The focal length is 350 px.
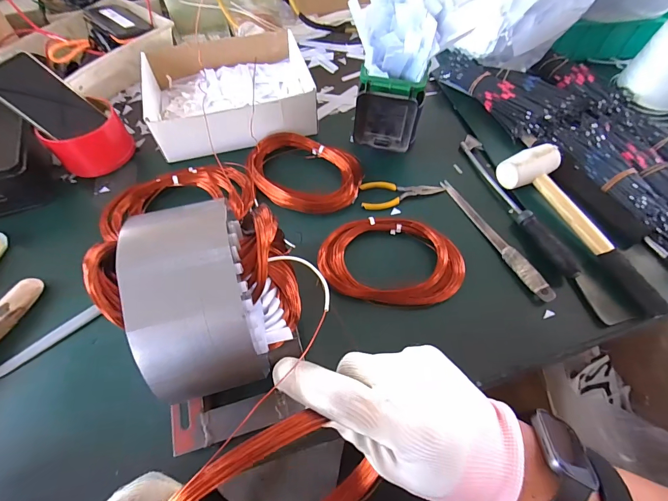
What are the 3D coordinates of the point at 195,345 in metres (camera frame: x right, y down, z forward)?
(-0.089, 0.061, 0.229)

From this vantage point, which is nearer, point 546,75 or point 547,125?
point 547,125

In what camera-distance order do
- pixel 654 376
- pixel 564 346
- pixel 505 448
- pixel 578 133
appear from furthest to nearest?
pixel 654 376 → pixel 578 133 → pixel 564 346 → pixel 505 448

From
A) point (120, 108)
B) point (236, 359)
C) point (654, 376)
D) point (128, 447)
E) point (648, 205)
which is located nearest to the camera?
point (236, 359)

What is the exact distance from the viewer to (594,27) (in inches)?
25.63

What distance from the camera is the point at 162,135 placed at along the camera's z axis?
1.671 ft

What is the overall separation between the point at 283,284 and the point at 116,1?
28.66 inches

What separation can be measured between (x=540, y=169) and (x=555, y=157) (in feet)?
0.107

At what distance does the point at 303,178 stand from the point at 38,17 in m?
0.631

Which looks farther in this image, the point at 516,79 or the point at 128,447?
the point at 516,79

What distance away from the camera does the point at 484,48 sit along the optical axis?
0.615 metres

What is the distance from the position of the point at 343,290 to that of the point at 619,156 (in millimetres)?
458

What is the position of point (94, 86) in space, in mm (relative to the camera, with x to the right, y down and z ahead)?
(-406, -278, 600)

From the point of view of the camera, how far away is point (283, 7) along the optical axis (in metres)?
0.741

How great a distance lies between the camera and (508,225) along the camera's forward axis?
1.662 ft

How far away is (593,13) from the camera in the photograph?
628 millimetres

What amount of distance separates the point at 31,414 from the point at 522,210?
64.5 cm

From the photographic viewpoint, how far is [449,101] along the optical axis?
63.5cm

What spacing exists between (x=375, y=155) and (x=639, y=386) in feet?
3.065

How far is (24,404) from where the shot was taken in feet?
1.272

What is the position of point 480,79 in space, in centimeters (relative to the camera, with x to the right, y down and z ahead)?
(25.0, -29.3, 60.5)

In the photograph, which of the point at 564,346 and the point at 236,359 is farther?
the point at 564,346

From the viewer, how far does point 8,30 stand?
2.036 feet
